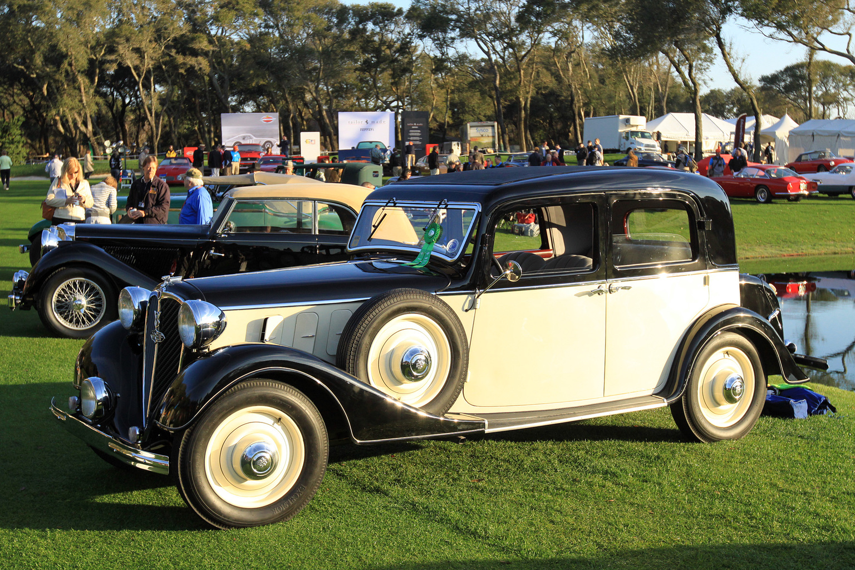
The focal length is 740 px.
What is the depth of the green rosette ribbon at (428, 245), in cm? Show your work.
Edge pixels: (437, 223), (413, 267)
Physical span ≈ 31.0 cm
Apparent span = √((437 - 413)² + (267 - 223)²) = 50 px
Depth = focal length · physical span / apparent span = 740 · 31.0 / 50 = 458.8 cm
